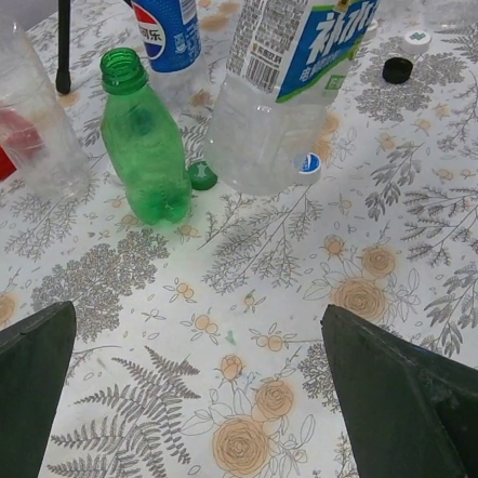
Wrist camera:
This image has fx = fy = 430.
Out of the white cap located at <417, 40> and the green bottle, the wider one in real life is the green bottle.
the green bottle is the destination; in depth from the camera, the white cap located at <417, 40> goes closer
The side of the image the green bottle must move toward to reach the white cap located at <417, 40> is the right.
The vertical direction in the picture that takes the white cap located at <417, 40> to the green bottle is down.
